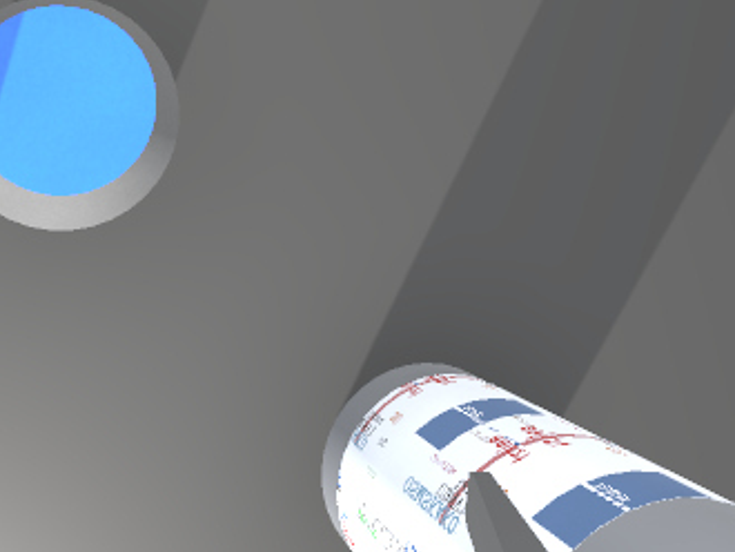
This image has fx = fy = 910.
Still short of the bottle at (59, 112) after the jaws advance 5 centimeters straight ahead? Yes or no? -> no
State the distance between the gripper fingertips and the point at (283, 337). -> approximately 108 millimeters
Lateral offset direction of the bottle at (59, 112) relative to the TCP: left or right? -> left
